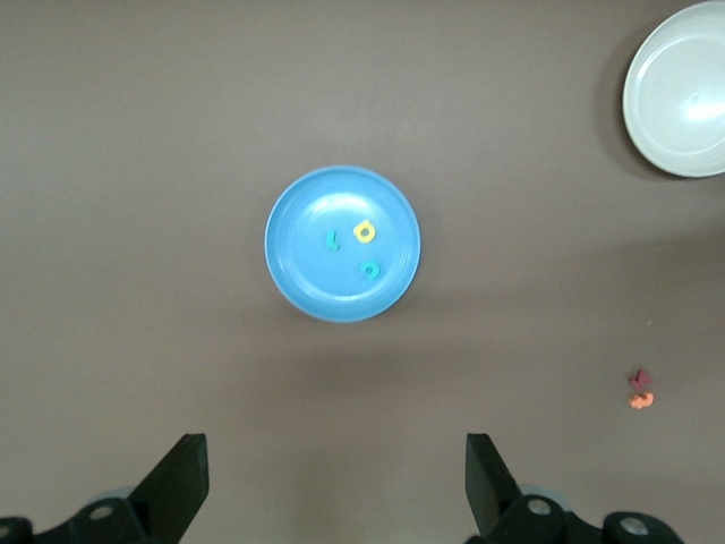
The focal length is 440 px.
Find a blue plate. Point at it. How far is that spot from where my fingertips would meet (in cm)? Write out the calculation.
Where the fingertips would meet: at (338, 443), depth ≈ 16.4 cm
Blue plate: at (343, 232), depth ≈ 57.2 cm
Ahead = object depth − fingertip depth = 57.2 − 16.4 = 40.8 cm
Right of the fingertips ≈ -1.9 cm
Down from the fingertips ≈ -11.9 cm
Distance = √(ahead² + right² + down²) = √(40.8² + (-1.9)² + (-11.9)²) = 42.5 cm
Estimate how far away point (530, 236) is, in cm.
57.8
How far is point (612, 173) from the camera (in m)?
0.56
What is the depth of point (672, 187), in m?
0.57
